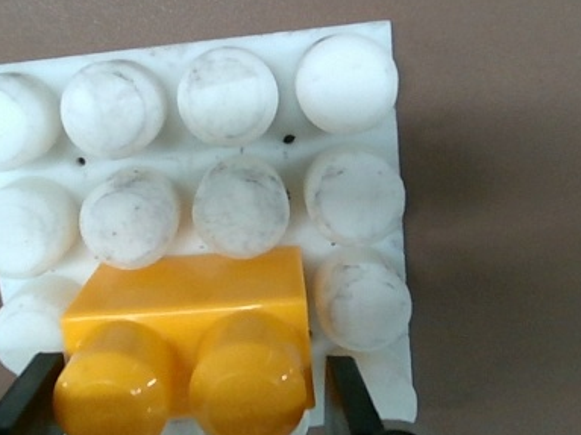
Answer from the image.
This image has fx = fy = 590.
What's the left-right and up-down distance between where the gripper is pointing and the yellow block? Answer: Right 0.002 m, then up 0.020 m.
